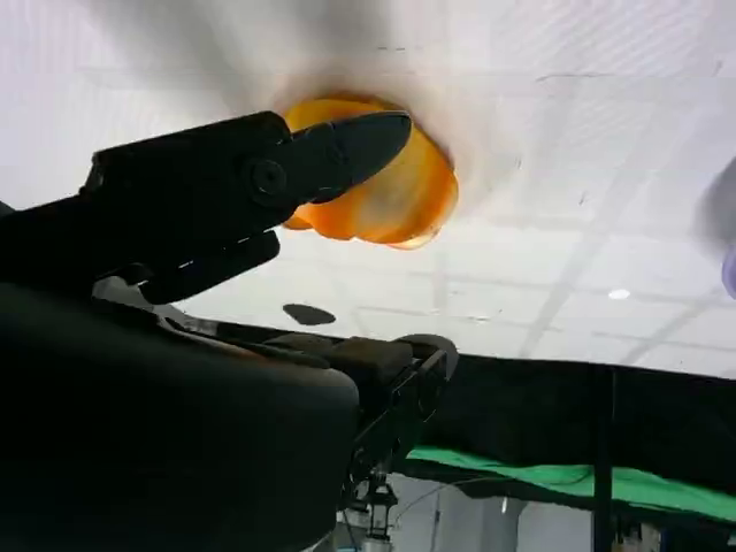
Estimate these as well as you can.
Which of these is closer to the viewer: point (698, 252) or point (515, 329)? Point (698, 252) is closest.
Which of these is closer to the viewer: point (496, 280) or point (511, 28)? Point (511, 28) is closest.
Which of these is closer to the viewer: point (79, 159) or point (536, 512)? Point (79, 159) is closest.
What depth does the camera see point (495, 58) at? About 0.163 meters.
